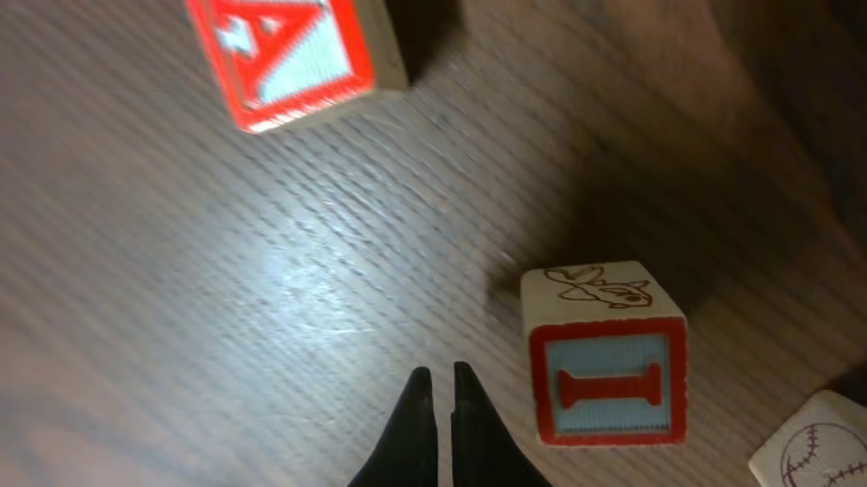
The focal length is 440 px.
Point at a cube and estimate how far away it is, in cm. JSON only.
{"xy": [603, 318], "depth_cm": 8.3}
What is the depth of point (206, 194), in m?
0.123
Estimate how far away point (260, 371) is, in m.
0.138
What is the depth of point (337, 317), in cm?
12.8
